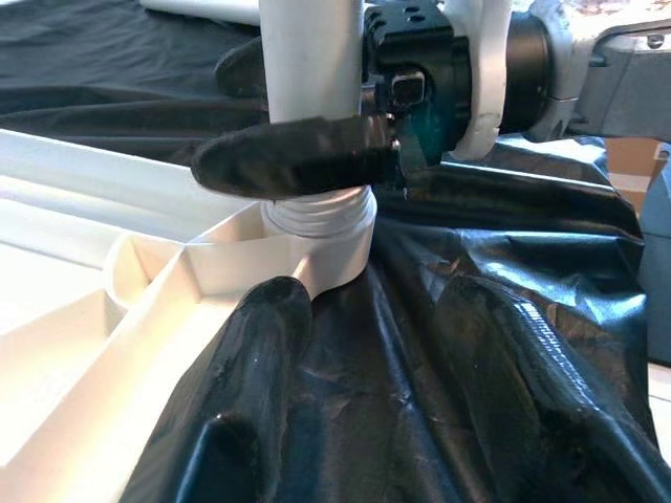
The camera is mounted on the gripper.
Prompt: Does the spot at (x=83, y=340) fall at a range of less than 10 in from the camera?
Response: Yes.

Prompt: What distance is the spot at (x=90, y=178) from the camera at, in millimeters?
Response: About 201 mm.

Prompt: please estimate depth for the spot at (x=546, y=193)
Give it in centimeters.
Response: About 21.5 cm.

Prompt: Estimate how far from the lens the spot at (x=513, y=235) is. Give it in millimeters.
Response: About 202 mm.

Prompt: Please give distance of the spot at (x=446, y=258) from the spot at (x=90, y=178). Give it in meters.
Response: About 0.171 m.

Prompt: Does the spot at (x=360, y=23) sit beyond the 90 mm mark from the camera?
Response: Yes.

